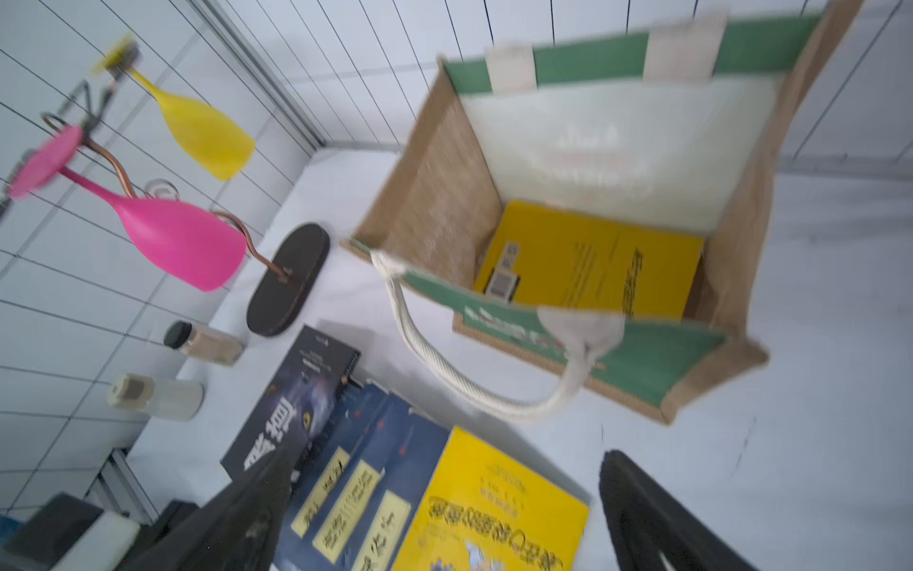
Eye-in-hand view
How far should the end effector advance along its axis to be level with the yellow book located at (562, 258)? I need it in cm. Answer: approximately 27.8 cm
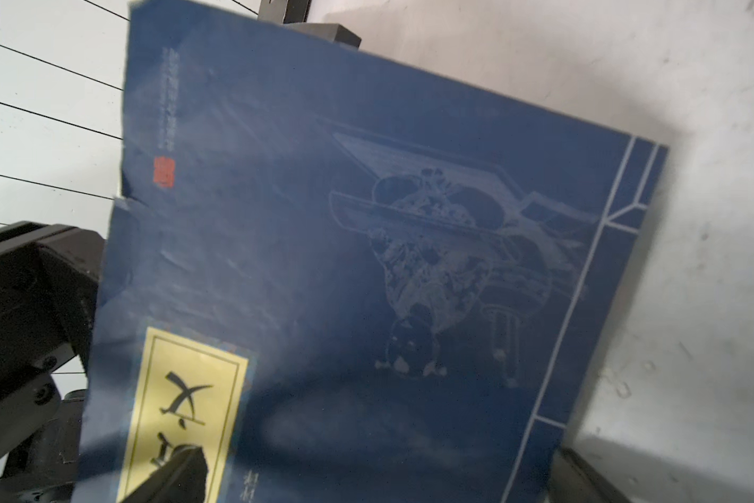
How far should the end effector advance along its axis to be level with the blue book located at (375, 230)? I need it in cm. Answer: approximately 2.0 cm
